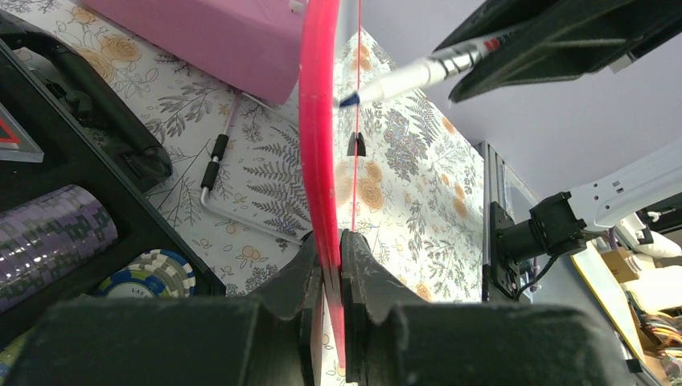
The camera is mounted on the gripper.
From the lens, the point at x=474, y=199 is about 25.3 in away.
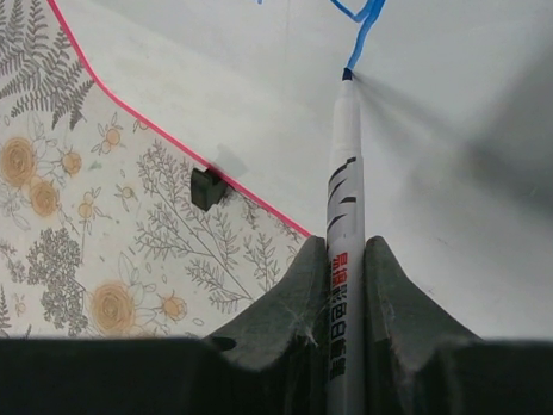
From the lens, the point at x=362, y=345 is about 4.0 in away.
